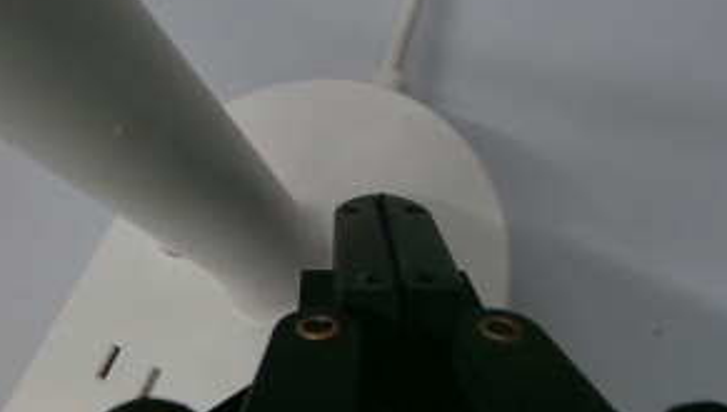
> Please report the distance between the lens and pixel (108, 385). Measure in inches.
4.7 inches.
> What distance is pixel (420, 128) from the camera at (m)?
0.131 metres.
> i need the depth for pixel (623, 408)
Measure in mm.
125 millimetres.
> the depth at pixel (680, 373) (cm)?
12.5 centimetres.
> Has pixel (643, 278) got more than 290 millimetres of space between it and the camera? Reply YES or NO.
NO.
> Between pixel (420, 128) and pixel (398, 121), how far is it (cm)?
0.6 centimetres.
